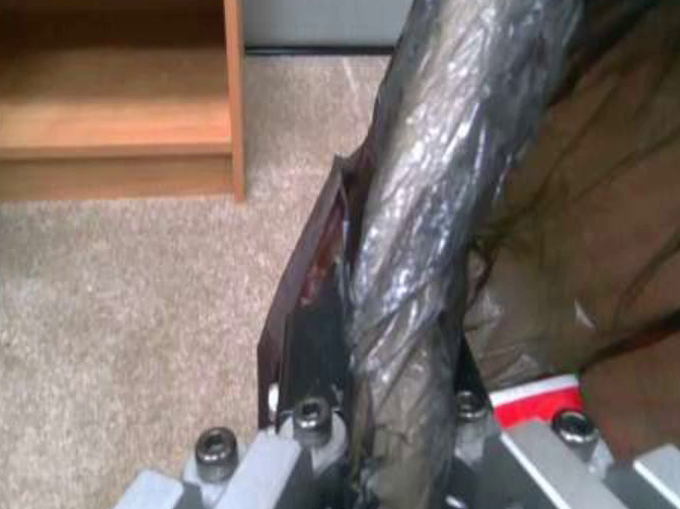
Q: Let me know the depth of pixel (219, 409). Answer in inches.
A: 18.8
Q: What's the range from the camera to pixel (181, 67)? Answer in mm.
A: 727
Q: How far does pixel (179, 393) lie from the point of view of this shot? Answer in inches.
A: 19.1
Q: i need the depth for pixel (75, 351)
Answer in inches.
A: 19.8
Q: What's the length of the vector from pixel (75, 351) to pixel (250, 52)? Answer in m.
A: 0.534
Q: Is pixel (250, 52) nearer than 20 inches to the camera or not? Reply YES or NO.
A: NO
